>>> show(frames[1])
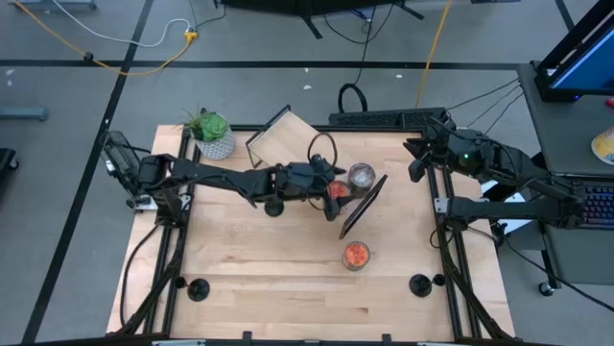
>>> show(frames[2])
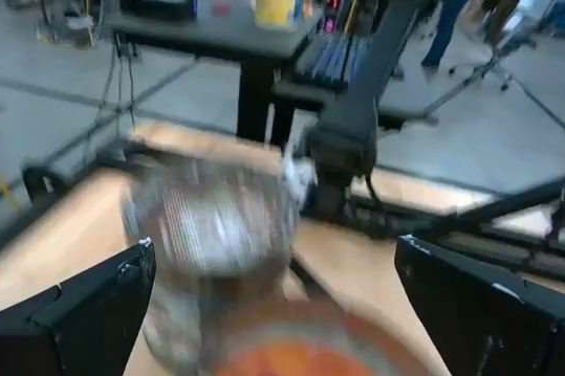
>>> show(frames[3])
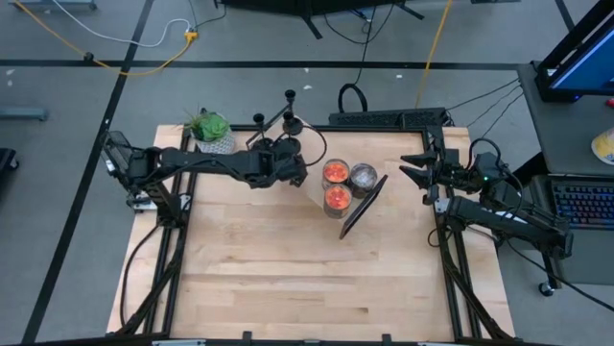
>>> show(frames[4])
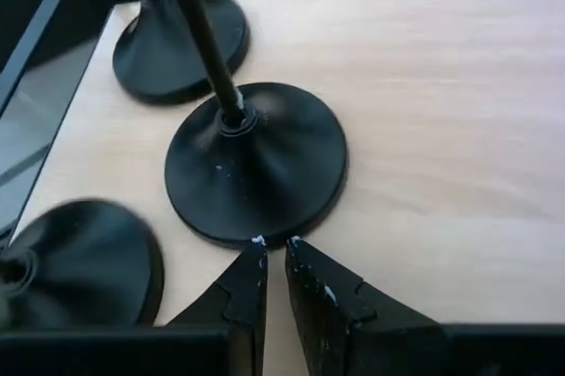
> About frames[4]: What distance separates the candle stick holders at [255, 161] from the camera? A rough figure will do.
approximately 12 centimeters
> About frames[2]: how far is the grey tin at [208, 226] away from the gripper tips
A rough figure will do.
approximately 4 centimeters
